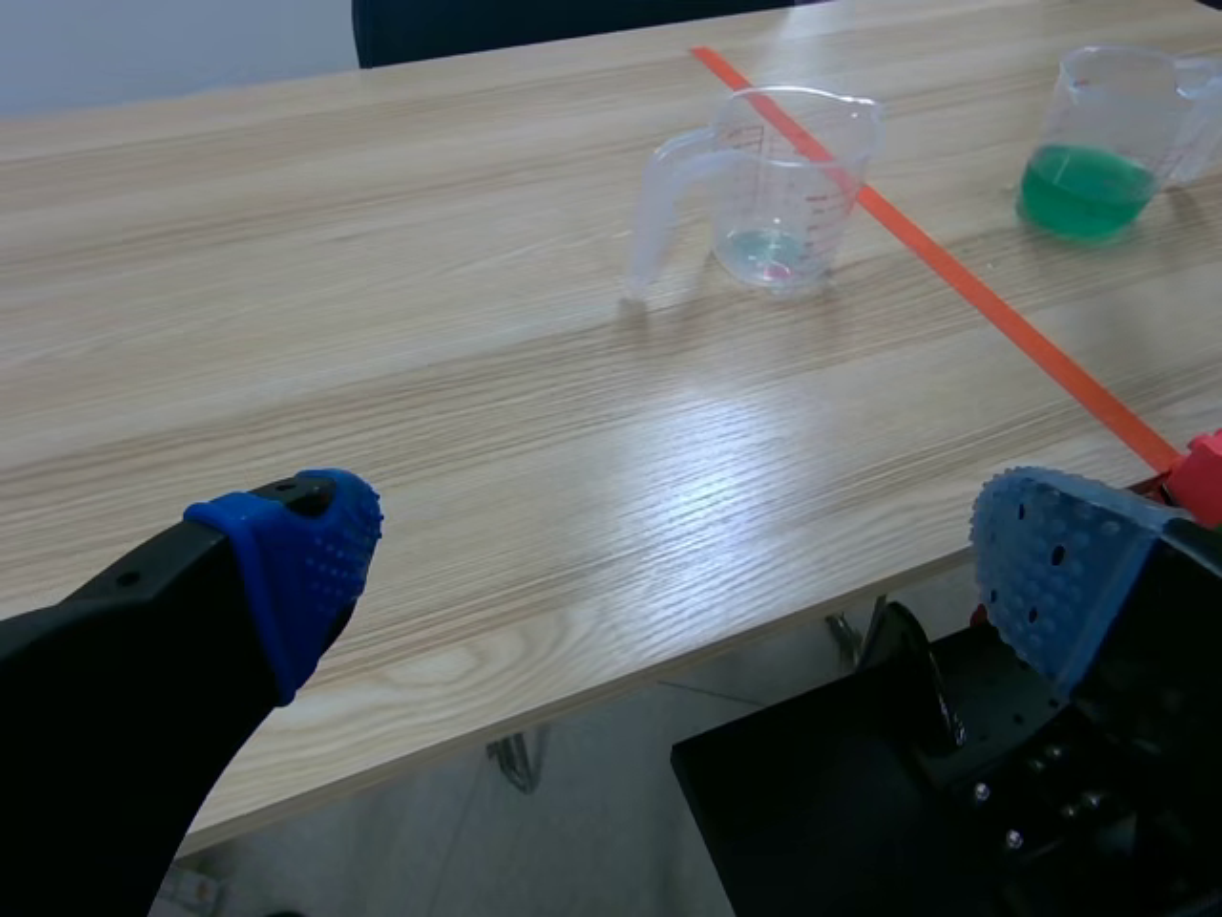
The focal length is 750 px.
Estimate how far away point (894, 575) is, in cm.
32.2
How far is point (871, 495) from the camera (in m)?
0.348
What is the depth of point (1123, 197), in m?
0.458
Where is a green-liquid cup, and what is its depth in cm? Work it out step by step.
Position in the image: (1106, 144)
Edge pixels: (1109, 235), (1138, 49)
Span in pixels = √((1138 − 1109)² + (235 − 49)²) = 188 px
True span ≈ 11.1 cm
Distance = focal length × true span / span in pixels = 750 × 11.1 / 188 = 44.3 cm
